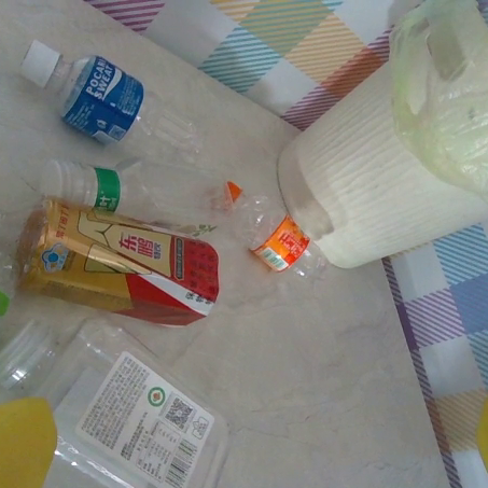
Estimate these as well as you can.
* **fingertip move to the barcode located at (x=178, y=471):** Left by 54 mm, down by 167 mm and forward by 115 mm.
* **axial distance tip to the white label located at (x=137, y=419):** 126 mm.
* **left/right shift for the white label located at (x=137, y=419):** Left by 79 mm.
